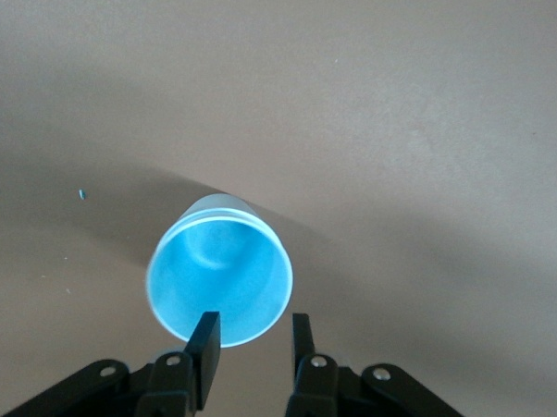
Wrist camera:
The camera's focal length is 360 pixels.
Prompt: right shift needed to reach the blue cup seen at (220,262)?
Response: No.

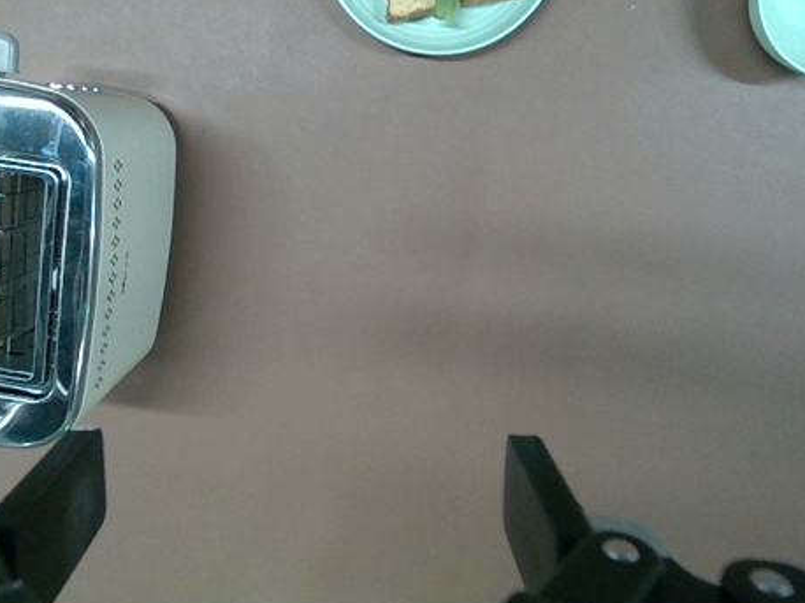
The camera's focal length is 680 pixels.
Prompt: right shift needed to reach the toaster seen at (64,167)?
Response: No.

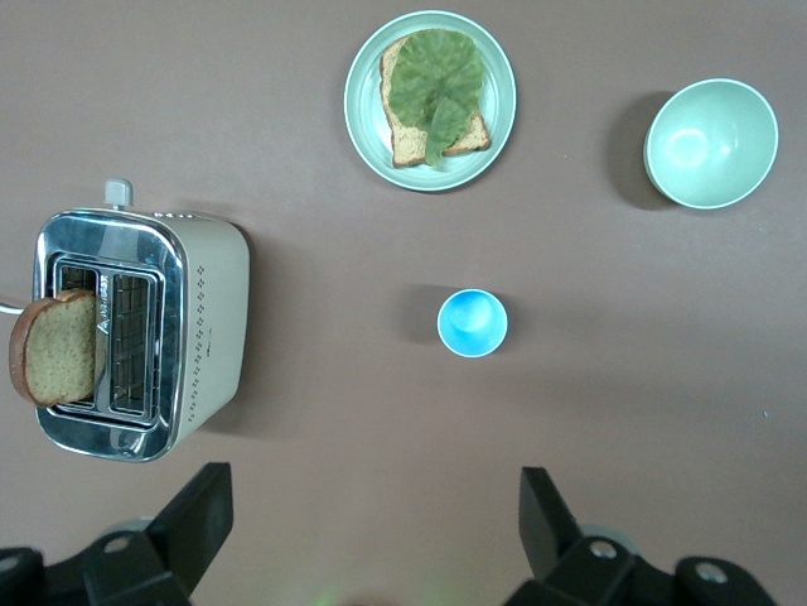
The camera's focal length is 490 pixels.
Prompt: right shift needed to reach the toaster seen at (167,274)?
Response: No.

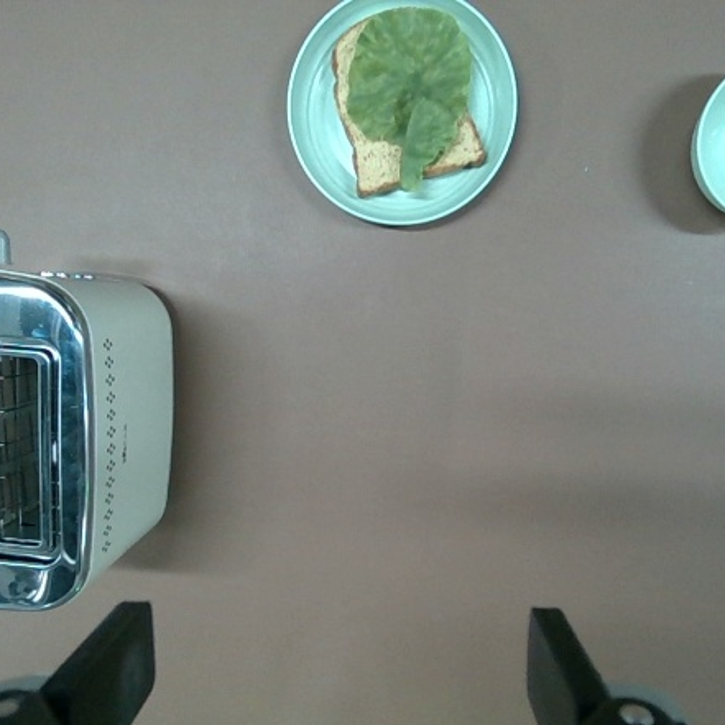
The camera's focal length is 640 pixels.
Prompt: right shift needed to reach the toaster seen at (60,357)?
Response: No.

